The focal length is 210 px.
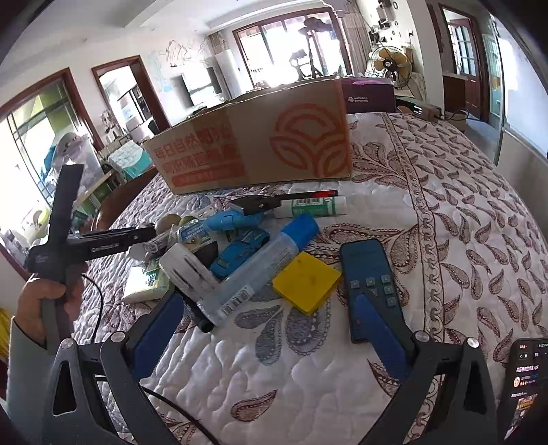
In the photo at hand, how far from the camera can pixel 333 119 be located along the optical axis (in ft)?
0.666

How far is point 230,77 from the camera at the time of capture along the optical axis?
358.1 cm

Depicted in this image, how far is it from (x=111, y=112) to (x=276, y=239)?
8.947 ft

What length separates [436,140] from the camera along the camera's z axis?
272 mm

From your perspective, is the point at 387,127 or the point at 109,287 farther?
the point at 387,127

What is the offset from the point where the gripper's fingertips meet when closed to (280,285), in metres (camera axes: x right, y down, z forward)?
(0.009, 0.007, 0.037)

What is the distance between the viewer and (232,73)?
11.511 feet

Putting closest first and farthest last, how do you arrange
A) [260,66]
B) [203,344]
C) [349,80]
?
[203,344] → [349,80] → [260,66]

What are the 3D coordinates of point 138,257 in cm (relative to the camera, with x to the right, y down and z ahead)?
(-17.1, 3.4, 24.0)

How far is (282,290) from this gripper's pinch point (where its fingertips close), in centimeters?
3.7

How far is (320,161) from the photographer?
248mm

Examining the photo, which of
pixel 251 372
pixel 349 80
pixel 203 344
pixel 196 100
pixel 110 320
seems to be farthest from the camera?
pixel 196 100

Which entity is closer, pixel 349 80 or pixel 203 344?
pixel 203 344

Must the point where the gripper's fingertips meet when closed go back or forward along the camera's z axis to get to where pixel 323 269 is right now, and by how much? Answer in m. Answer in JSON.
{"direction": "forward", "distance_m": 0.037}

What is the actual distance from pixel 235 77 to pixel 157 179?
4404mm

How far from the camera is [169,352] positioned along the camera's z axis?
155 millimetres

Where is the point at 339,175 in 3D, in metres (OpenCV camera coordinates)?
(0.093, -0.072, 0.254)

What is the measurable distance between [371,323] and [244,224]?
6.50 inches

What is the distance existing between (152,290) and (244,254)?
10.4cm

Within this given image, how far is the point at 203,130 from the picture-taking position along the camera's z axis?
0.257m

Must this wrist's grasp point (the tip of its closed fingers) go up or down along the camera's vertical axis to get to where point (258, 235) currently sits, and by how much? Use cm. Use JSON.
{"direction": "up", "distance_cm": 3.3}

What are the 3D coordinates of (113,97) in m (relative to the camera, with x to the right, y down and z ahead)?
(-2.668, -2.328, 2.335)

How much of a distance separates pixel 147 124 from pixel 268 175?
394.0 centimetres

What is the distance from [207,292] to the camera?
0.543ft

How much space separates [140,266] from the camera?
0.220 m

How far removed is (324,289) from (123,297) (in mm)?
245

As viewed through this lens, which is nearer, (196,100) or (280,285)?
(280,285)
